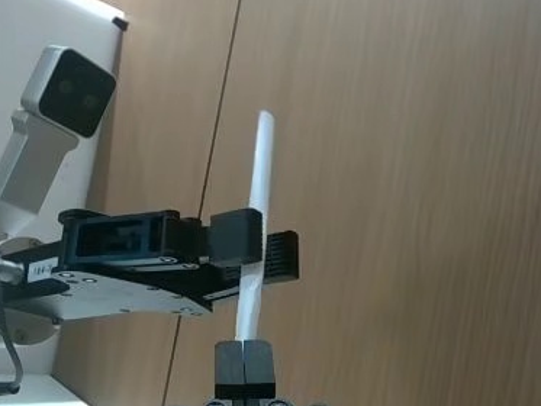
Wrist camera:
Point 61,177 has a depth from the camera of 99.5 centimetres.
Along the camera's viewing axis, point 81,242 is 20.7 centimetres out.
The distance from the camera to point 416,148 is 54.2 centimetres.
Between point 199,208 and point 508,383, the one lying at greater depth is point 199,208.
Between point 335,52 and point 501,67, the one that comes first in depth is point 501,67.
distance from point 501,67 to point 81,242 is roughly 41.0 centimetres
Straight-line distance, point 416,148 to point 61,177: 68.2 centimetres.
